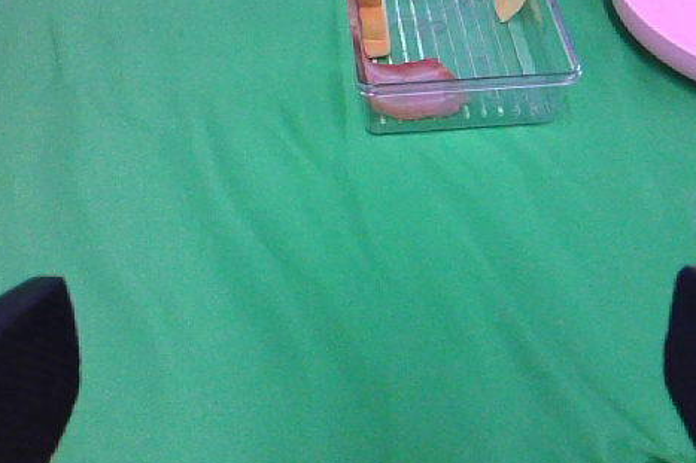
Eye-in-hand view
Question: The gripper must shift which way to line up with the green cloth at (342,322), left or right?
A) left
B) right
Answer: A

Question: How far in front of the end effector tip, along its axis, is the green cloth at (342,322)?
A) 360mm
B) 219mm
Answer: B

